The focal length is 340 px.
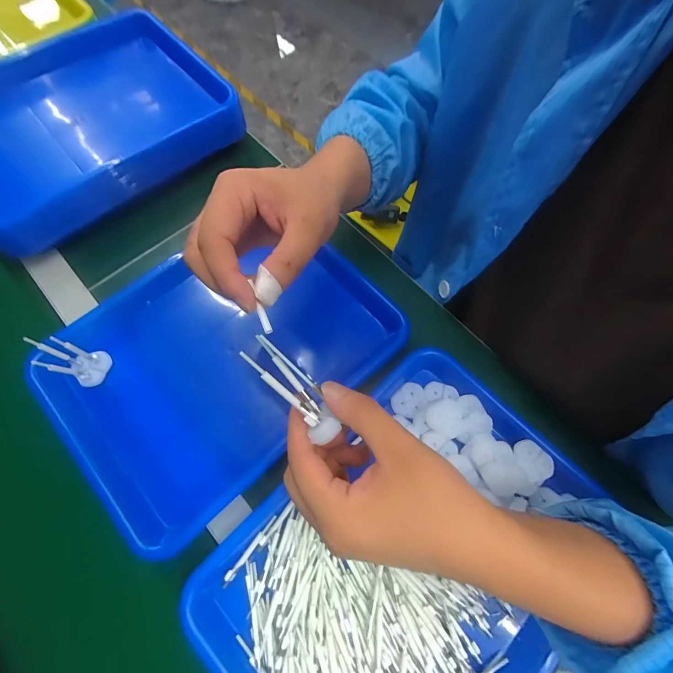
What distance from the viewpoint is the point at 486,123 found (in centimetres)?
27.2

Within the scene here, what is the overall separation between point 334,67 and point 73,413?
1849 mm

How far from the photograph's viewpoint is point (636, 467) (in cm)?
30.3

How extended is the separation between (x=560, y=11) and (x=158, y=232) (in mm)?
433

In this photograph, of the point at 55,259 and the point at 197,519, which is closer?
the point at 197,519

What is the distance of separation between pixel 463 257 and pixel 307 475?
28.1 cm

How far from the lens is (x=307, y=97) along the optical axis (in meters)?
1.529

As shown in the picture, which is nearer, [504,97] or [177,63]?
[504,97]

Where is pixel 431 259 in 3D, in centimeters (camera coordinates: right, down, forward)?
(13.1, -10.6, 47.4)

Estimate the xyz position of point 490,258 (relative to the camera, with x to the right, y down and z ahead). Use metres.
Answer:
(0.134, -0.068, 0.296)

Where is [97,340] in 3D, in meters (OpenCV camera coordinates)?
(-0.255, 0.004, 0.365)

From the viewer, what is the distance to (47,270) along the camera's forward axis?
395 mm

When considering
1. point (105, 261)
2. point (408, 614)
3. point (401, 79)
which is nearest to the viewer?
point (408, 614)

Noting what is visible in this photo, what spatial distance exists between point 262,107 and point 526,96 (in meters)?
1.555

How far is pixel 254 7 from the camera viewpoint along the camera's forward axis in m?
1.771

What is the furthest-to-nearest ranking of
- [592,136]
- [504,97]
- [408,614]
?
[408,614], [504,97], [592,136]

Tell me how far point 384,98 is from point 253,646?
0.489 metres

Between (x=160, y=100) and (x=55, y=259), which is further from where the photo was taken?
(x=160, y=100)

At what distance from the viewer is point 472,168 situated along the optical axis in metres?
0.310

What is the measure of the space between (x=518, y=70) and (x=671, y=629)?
0.335 m

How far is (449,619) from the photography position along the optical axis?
0.287 m

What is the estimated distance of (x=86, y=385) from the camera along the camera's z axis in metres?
0.350

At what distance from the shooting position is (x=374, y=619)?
0.271 metres
